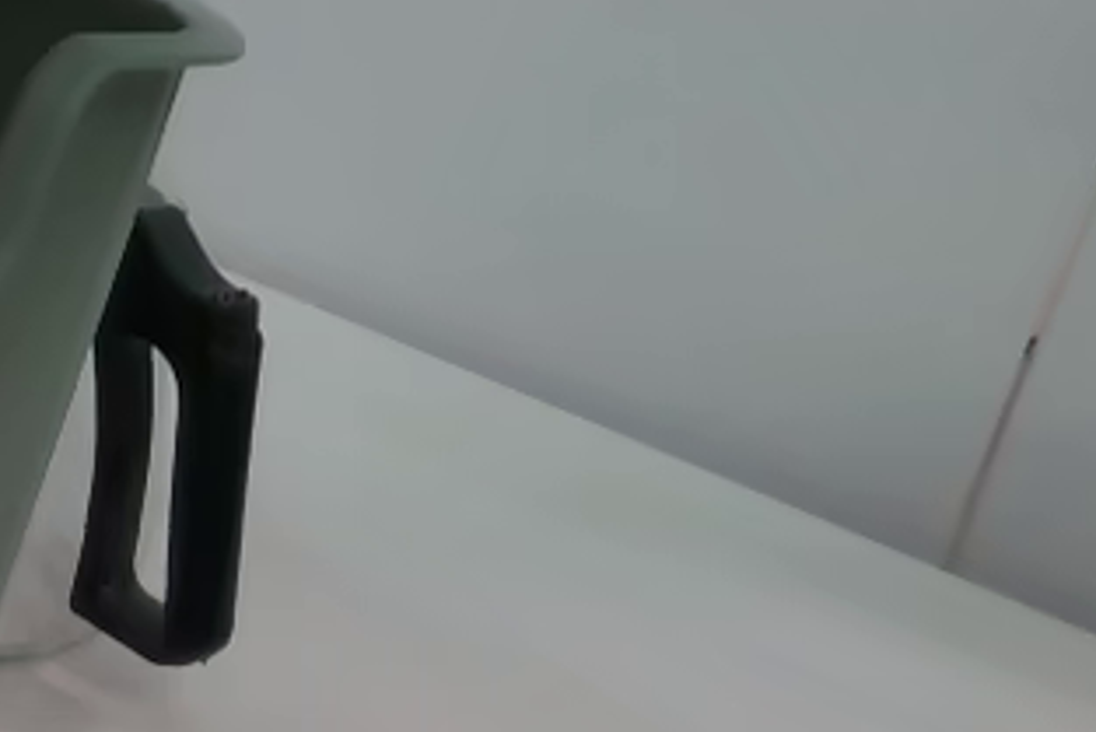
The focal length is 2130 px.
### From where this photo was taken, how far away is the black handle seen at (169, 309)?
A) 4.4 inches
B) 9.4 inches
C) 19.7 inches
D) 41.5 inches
C

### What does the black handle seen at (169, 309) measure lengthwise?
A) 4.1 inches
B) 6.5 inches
A

